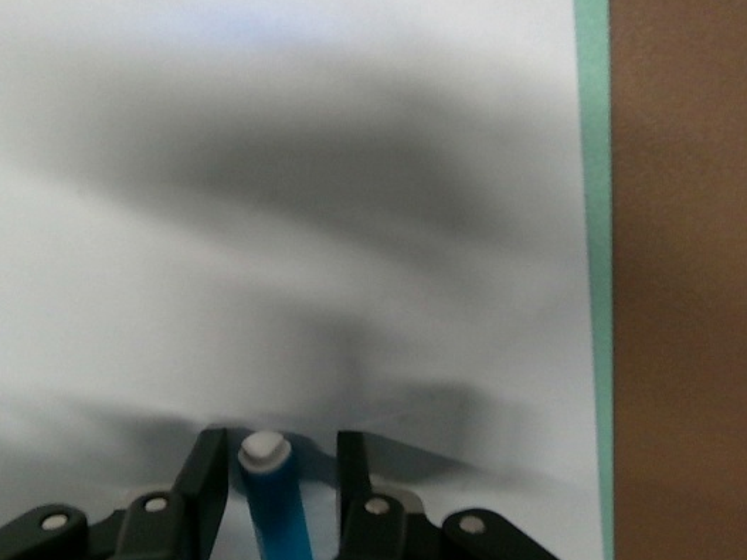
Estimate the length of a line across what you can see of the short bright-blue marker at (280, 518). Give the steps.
Real size ≈ 1.4 cm
Edges: (253, 523), (303, 514)
Apparent size = sqrt((303 - 253)^2 + (523 - 514)^2) = 51 px
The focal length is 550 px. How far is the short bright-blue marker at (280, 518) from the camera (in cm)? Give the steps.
Distance from the camera = focal length * real size / apparent size = 550 * 1.4 / 51 = 15.1 cm
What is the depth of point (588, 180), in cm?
13.3
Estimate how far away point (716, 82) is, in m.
0.12
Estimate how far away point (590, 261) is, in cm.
13.9
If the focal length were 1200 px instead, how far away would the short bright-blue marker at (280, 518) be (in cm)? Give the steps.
Distance from the camera = focal length * real size / apparent size = 1200 * 1.4 / 51 = 32.9 cm
